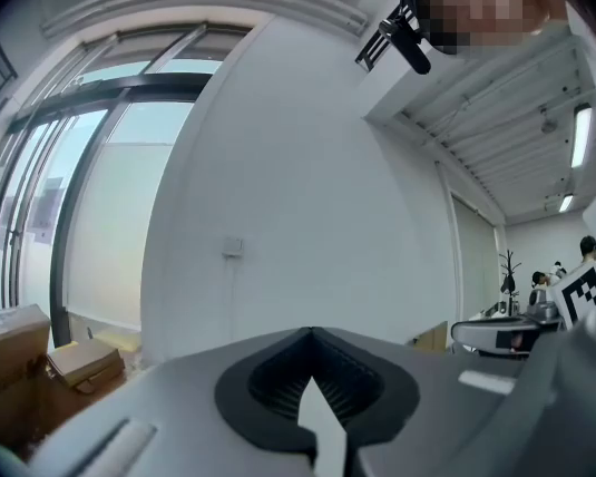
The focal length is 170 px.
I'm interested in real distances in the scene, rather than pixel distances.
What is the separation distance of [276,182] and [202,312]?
0.680 metres

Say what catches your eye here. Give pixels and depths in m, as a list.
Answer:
- white wall [315,200]: 0.865 m

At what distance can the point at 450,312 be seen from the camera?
1.090m

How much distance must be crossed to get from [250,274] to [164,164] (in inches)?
41.05

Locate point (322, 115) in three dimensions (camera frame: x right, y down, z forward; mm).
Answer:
(159, -877, 1036)

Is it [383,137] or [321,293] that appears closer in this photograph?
[321,293]

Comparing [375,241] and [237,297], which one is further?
[375,241]

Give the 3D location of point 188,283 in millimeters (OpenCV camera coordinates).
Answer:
(-446, 179, 611)

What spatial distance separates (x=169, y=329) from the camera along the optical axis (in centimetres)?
54.2

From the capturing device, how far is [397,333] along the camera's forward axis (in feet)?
2.799

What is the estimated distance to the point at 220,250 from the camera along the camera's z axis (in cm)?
67.9

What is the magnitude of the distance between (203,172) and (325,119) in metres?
0.882

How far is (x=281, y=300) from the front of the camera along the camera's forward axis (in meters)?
0.708

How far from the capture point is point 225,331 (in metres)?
0.611

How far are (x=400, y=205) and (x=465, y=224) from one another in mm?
1812

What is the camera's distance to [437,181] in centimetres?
144.5

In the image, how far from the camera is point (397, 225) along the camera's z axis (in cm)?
103.0

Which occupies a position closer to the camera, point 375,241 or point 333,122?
point 375,241
